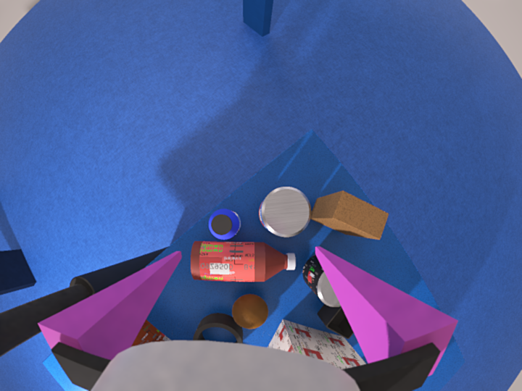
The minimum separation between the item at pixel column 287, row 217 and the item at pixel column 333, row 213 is 2.4cm.
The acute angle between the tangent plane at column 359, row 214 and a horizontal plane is 0 degrees.
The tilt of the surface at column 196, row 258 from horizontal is 17 degrees.
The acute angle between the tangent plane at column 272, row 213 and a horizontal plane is 0 degrees.
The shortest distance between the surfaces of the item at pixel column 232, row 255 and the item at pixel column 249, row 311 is 2.8cm.
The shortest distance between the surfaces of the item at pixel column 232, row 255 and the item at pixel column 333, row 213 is 7.2cm.
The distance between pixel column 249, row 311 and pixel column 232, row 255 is 10.2cm.
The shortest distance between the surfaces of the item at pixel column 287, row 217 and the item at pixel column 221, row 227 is 3.5cm.
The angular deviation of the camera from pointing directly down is 6 degrees.
